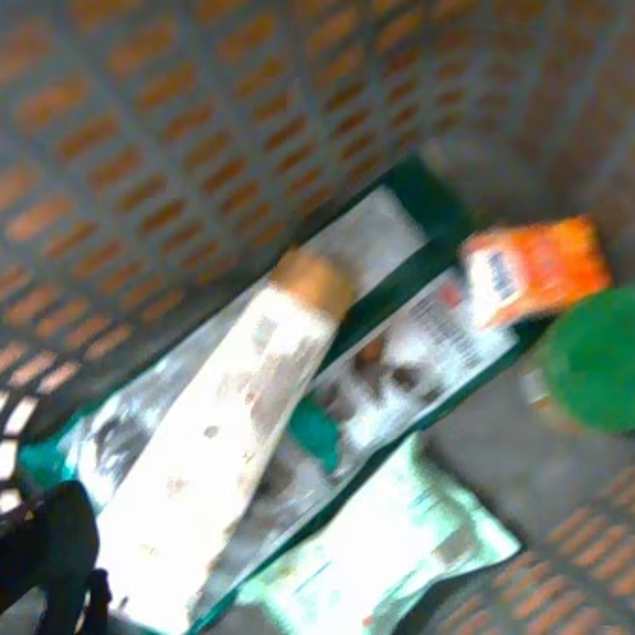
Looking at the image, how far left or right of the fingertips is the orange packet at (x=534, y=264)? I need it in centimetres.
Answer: right 7.0cm
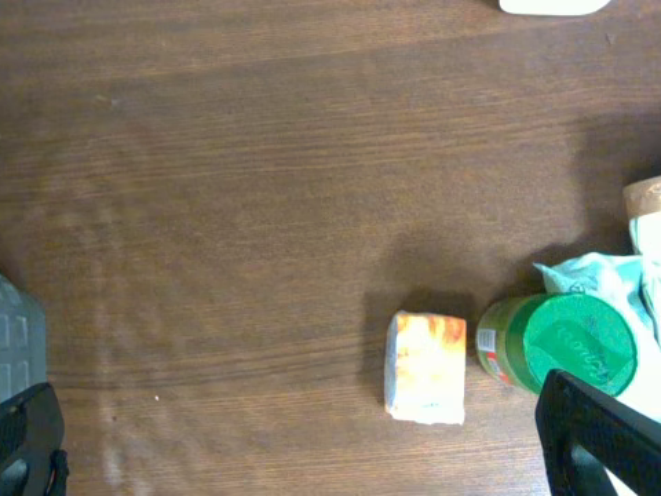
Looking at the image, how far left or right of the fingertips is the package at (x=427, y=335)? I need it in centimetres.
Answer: right 9.9cm
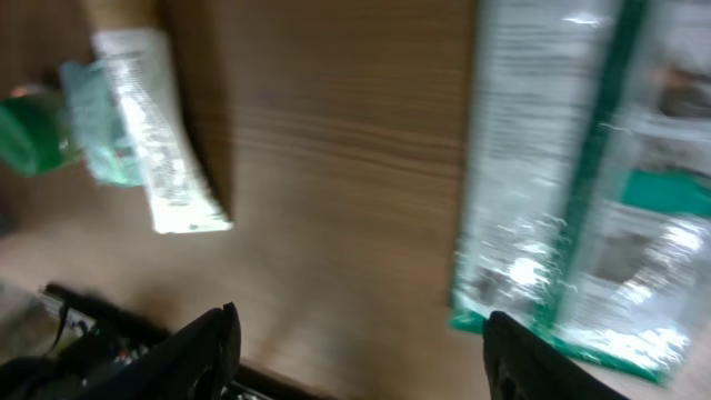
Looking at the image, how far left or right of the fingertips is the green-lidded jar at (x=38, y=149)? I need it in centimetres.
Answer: left 27.0cm
